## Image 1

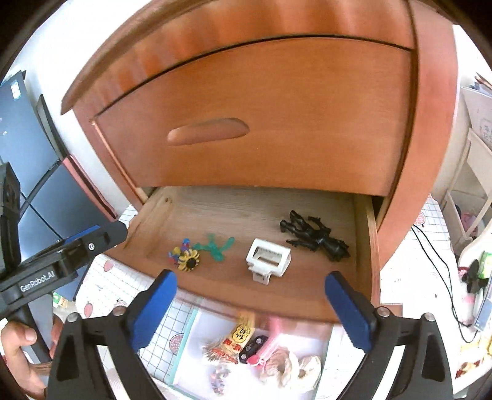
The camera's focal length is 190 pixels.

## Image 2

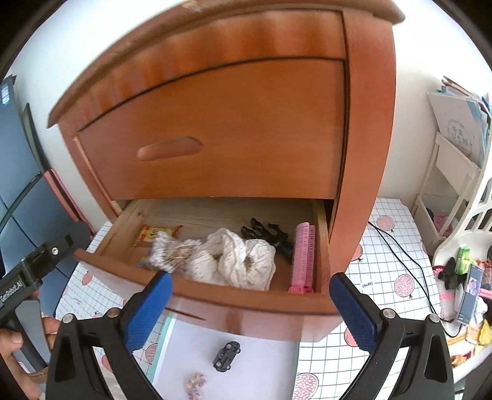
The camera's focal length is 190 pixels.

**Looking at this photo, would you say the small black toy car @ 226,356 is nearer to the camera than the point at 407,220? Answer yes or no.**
yes

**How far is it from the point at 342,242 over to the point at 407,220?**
49.5 centimeters

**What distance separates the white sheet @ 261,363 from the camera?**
28.7 centimeters

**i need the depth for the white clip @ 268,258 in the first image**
23.8 centimeters

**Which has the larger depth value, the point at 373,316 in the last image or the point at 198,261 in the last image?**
the point at 198,261 in the last image

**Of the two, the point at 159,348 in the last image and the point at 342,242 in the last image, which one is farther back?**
the point at 159,348 in the last image

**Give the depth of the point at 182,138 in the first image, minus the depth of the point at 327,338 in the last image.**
-11.3 centimeters

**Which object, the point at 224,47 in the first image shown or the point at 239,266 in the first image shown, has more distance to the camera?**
the point at 239,266 in the first image shown

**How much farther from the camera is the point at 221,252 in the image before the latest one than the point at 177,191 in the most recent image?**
4.4 centimeters

